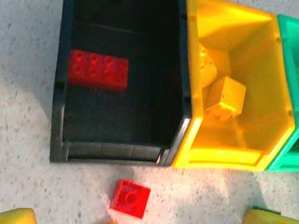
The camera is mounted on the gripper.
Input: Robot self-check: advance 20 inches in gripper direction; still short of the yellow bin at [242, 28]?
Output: No
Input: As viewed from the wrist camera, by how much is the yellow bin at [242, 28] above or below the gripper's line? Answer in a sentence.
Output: In the end effector frame, the vertical misalignment between the approach axis and the yellow bin at [242, 28] is 1.5 inches up.
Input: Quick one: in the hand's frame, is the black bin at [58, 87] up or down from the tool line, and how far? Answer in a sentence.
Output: The gripper's vertical error to the black bin at [58, 87], expressed in its own frame, is 0.3 inches up.
